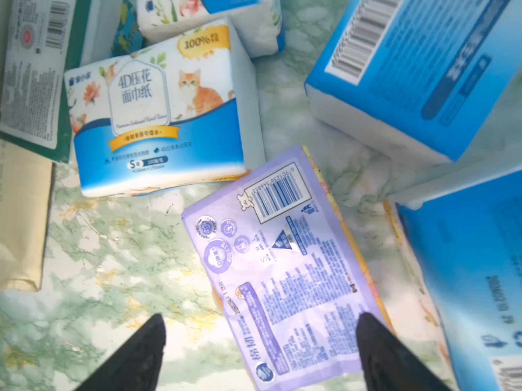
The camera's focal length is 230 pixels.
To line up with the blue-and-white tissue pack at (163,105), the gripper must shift left.
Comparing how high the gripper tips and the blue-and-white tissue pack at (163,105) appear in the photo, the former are lower.
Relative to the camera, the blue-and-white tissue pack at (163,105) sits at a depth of 14.8 cm.
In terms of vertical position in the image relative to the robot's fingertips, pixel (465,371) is further down.
